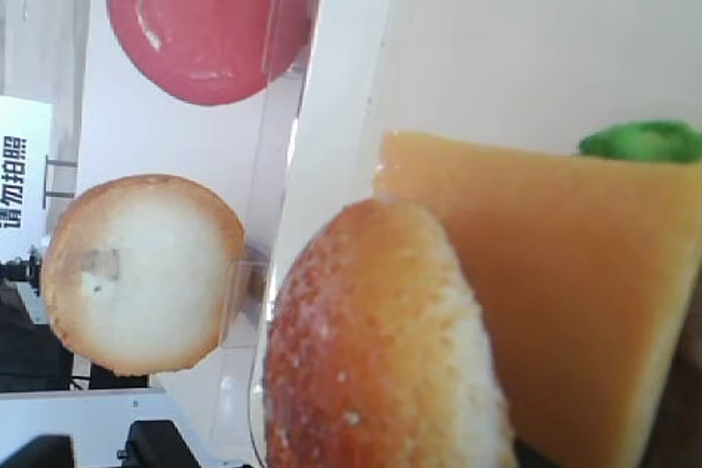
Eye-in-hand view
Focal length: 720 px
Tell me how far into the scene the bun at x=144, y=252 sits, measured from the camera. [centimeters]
The camera is 31.7 cm from the bun at x=144, y=252.
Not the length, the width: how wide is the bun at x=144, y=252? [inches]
I'd estimate 3.2 in.
